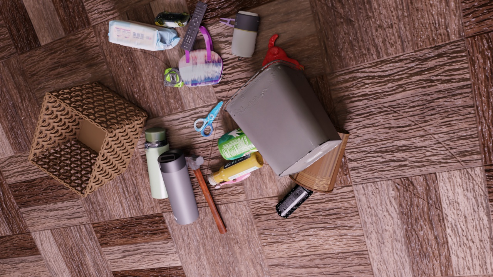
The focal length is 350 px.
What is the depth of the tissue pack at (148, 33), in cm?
101.7
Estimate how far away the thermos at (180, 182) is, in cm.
113.6
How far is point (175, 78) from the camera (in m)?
1.054
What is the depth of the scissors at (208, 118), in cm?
109.4
